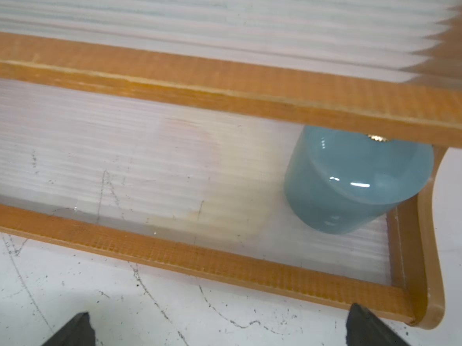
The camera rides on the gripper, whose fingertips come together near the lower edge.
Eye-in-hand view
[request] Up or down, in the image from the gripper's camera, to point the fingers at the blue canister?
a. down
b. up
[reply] b
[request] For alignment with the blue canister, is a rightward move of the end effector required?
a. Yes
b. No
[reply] a
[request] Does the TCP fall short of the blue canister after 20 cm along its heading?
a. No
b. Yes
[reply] a
